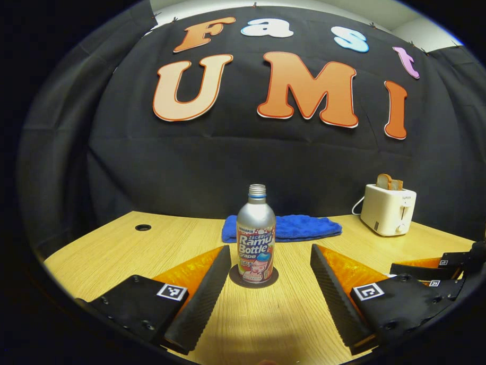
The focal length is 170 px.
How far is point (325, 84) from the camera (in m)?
0.496
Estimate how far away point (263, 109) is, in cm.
48.9
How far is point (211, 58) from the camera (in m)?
0.463
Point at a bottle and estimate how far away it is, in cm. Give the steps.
Pixel: (257, 220)
Edges: (236, 233), (274, 233)
Size in pixels = 274 - 236 = 38 px
Physical size ≈ 5.4 cm
Depth = focal length * physical size / size in pixels = 170 * 5.4 / 38 = 24.2 cm
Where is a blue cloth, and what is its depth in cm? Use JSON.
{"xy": [299, 227], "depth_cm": 45.4}
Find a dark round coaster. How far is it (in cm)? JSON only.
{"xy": [240, 281], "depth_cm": 23.7}
